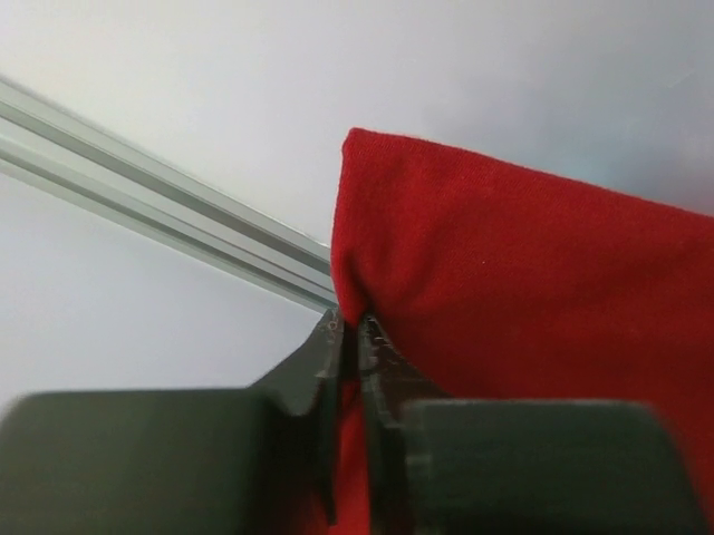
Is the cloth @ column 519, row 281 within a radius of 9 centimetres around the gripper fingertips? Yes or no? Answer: Yes.
